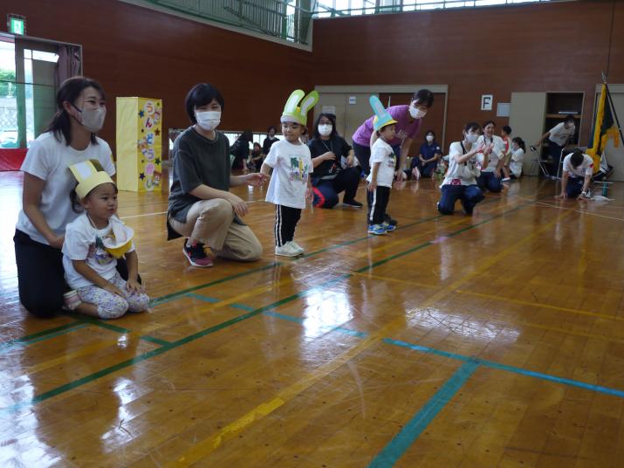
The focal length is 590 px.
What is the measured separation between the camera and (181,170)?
387 centimetres

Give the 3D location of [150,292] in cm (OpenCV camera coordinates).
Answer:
(-92, 34, 337)

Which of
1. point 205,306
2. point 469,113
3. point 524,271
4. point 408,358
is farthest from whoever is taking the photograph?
point 469,113

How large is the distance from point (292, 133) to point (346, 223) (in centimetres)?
196

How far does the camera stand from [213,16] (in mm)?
14687

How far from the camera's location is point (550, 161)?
1498cm

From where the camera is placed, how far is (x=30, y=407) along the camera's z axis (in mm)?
1975

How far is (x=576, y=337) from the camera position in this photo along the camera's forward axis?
287cm

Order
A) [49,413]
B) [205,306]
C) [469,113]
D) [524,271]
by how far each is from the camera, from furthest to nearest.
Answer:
[469,113]
[524,271]
[205,306]
[49,413]

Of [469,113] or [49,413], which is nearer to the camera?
[49,413]

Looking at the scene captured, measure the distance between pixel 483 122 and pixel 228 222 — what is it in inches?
522

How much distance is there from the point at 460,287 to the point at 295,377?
177 cm

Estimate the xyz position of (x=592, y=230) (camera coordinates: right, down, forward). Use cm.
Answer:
(291, -3, 618)

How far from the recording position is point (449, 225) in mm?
6295

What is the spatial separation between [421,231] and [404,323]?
2.97 m

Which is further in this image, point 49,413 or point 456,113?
point 456,113

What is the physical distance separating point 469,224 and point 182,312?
413 cm

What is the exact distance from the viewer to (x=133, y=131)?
8468 mm

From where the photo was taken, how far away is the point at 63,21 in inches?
448

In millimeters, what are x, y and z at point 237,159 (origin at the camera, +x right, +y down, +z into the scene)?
(-1684, -1693, 13434)

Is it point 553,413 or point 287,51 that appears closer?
point 553,413

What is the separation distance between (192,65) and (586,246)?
11274 millimetres

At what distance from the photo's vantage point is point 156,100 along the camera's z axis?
8.69 m
